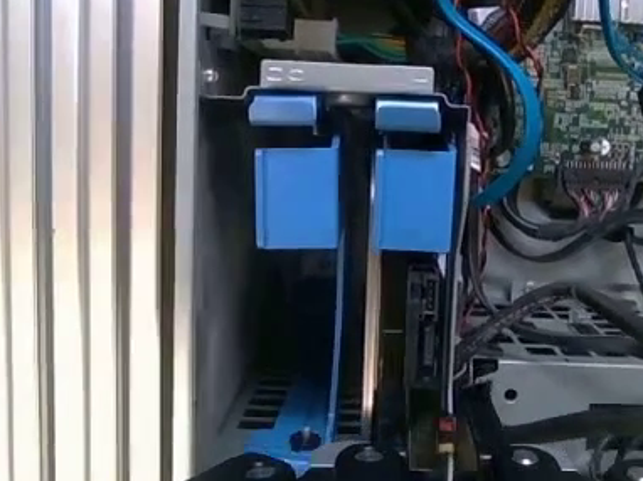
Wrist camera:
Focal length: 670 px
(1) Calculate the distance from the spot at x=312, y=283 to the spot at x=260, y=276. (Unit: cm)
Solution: ~6 centimetres
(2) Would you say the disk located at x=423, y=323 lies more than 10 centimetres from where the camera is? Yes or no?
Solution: yes
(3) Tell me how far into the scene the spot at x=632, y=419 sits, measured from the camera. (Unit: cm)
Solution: ~22 centimetres
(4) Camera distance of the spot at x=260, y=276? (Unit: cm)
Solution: ~28 centimetres
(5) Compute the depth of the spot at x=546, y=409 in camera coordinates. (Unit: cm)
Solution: ~24 centimetres
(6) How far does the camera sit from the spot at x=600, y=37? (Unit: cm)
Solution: ~29 centimetres
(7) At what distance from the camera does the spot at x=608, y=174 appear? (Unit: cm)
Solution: ~29 centimetres
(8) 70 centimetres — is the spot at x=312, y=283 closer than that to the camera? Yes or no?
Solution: yes
